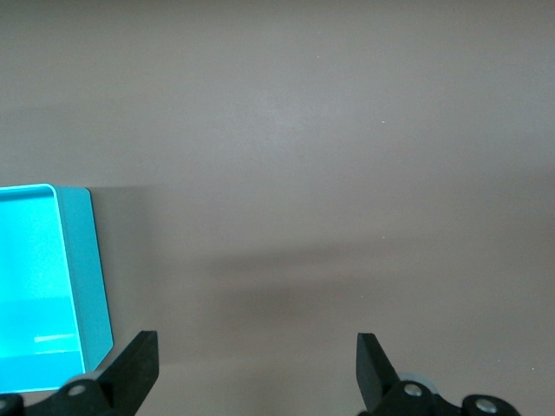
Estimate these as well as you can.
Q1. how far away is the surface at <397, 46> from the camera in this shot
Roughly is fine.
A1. 55 cm from the camera.

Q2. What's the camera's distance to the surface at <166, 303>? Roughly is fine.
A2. I'd say 61 cm.

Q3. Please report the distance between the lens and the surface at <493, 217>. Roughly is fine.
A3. Roughly 58 cm.

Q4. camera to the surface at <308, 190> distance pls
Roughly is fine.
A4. The depth is 58 cm.

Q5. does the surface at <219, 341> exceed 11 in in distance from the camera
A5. yep

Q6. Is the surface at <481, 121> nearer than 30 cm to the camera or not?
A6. nope

